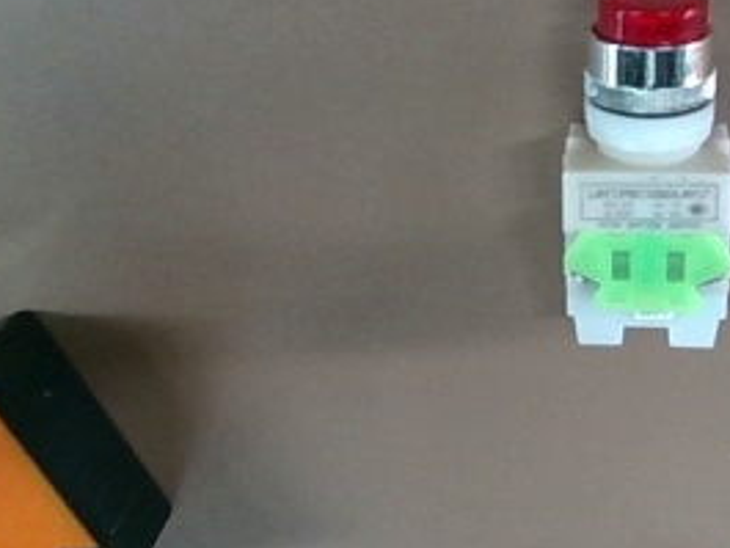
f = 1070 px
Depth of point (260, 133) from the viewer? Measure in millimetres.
About 263mm from the camera.
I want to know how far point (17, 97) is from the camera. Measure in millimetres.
The depth is 273mm.
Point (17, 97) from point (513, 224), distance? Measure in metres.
Roughly 0.126m in a straight line.
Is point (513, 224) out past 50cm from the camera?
Nope
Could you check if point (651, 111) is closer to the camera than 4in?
Nope
